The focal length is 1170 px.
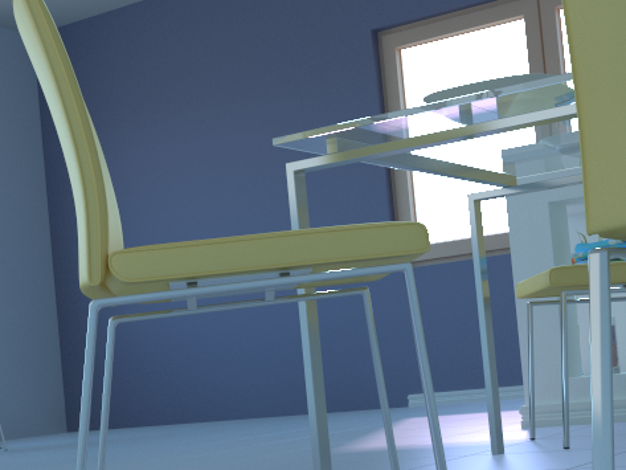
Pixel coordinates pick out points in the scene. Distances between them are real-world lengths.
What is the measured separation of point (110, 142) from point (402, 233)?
6032 mm

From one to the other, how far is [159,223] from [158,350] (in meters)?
0.75

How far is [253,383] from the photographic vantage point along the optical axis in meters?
6.60

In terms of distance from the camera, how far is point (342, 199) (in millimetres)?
6304

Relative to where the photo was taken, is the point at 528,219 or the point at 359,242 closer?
the point at 359,242

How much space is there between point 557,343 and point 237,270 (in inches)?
75.9

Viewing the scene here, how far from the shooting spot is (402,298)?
6.05m

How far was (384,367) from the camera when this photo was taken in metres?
6.10

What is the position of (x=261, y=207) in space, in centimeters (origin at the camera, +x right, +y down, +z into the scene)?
(-28, -15, 662)

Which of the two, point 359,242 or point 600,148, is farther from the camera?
point 359,242

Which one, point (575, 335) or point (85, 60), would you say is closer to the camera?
point (575, 335)

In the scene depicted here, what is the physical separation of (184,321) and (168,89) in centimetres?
135

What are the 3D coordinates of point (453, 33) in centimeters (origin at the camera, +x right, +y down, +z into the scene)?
(71, -102, 601)

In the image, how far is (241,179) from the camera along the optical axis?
6.71 meters

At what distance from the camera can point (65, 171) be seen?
7527mm

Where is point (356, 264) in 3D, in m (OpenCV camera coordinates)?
(0.06, 0.04, 1.50)

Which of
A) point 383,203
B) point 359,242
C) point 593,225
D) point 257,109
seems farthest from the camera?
point 257,109

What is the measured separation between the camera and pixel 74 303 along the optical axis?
7436 millimetres

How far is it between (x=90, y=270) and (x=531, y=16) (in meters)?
4.66

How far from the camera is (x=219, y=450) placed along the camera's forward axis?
363cm

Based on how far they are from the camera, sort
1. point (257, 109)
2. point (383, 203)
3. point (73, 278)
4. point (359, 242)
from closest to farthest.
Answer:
point (359, 242), point (383, 203), point (257, 109), point (73, 278)

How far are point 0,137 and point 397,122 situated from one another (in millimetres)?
5922

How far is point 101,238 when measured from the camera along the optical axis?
56.3 inches
